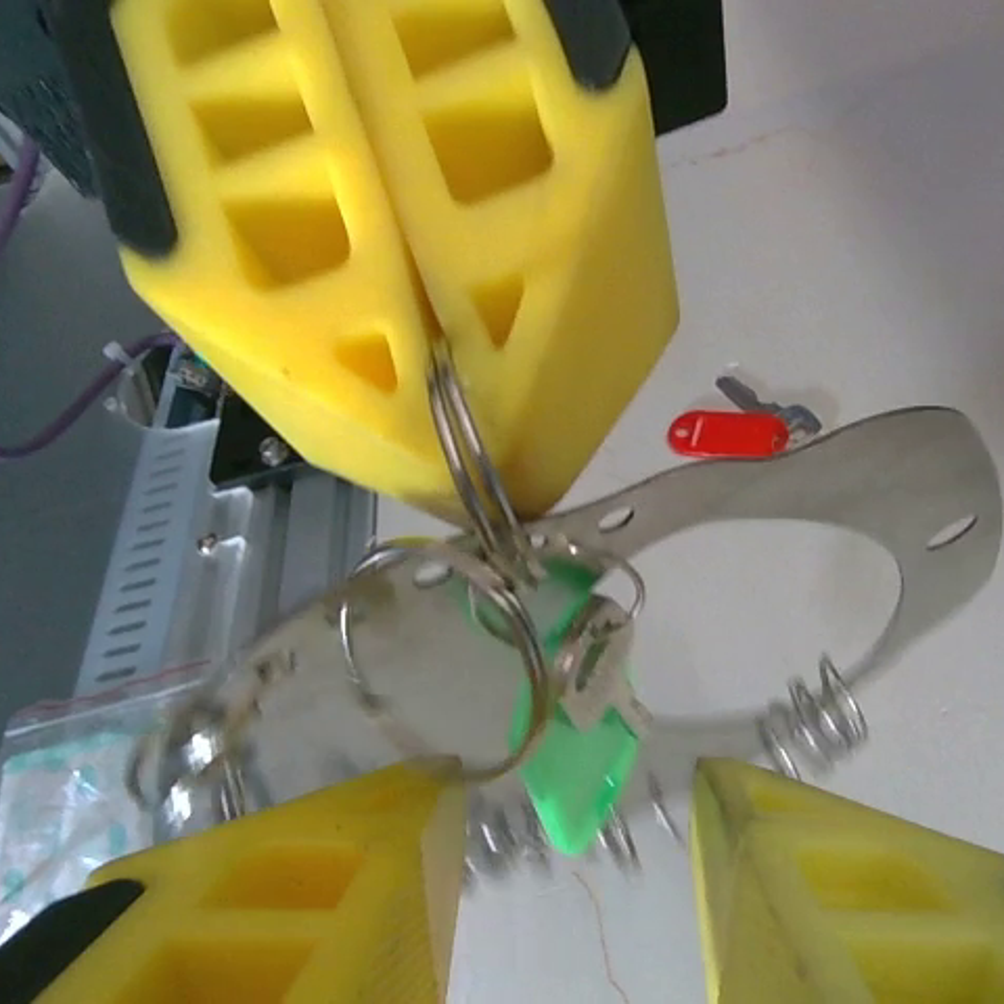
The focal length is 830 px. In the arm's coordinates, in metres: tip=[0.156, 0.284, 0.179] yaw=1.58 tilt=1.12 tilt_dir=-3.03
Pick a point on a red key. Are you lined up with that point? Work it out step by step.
Red key: at (699, 434)
Spot straight below the gripper: (588, 810)
Error right in the picture ≈ 0.017 m
Error up in the picture ≈ 0.192 m
Picture right, in the arm's axes = (cos(yaw), sin(yaw)) = (cos(1.58), sin(1.58)) = (-0.009, 1.000)
Picture up, in the arm's axes = (-sin(yaw), cos(yaw)) = (-1.000, -0.009)
Move = error right × picture right + error up × picture up = 0.017 × (-0.009, 1.000) + 0.192 × (-1.000, -0.009) = (-0.192, 0.015) m
New position = tip + move = (0.156, 0.284) + (-0.192, 0.015) = (-0.036, 0.299) m
Length of the move = √((-0.192)² + 0.015²) = 0.193 m
Lined up (within 0.02 m)? 0.193 ≥ 0.02, so no
